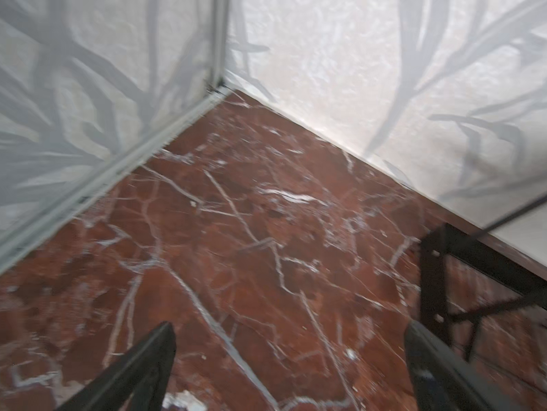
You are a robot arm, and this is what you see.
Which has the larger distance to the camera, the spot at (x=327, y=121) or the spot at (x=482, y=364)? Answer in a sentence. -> Out of the spot at (x=327, y=121) and the spot at (x=482, y=364), the one further from the camera is the spot at (x=327, y=121).
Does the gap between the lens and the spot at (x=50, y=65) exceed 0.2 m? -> Yes
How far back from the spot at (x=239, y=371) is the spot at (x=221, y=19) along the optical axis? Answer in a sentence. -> The spot at (x=221, y=19) is farther from the camera than the spot at (x=239, y=371) by 0.215 m.
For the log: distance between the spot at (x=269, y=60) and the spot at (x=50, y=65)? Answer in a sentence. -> The actual distance between the spot at (x=269, y=60) and the spot at (x=50, y=65) is close to 0.352 m.
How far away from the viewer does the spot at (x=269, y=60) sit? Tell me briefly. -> The spot at (x=269, y=60) sits 0.489 m from the camera.
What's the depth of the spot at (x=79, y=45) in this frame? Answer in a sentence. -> The z-distance from the camera to the spot at (x=79, y=45) is 0.294 m.
